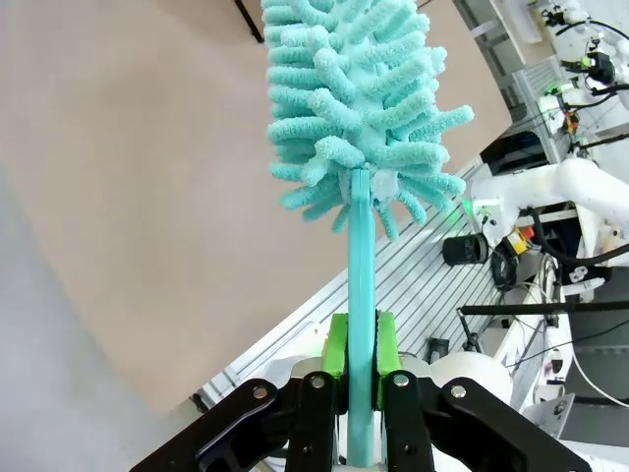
**What's the distance to the point at (409,152) from the camera position? Tell me briefly.**
Its depth is about 123 millimetres.

**What distance is the point at (492,420) from the camera at? Tell me briefly.**
83 millimetres, roughly.

**What's the z-distance of the point at (200,146) from the camera? Tell me briefly.**
That's 437 millimetres.

**Pick the nearer of the point at (16,247) and the point at (120,335). Tell me briefly.**
The point at (120,335), it seems.

**What's the distance between the point at (200,146) and the point at (409,152)? Tell me briefly.**
Best guess: 375 millimetres.

